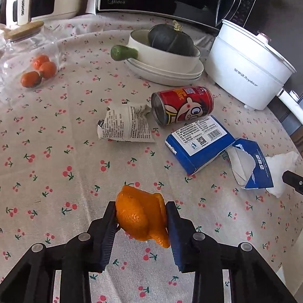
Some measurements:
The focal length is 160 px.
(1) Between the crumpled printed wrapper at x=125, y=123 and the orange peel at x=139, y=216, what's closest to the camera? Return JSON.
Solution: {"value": "orange peel"}
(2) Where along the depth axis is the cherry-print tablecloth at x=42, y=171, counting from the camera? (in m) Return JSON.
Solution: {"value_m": 0.161}
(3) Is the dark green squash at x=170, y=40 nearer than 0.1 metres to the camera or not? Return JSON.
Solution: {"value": false}
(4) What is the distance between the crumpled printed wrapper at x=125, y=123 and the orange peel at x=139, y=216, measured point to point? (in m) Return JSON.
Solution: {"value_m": 0.130}
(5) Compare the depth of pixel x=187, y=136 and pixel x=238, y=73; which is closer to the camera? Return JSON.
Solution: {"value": "pixel x=187, y=136"}
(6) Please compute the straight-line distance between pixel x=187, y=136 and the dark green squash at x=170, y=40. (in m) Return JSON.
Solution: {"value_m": 0.195}
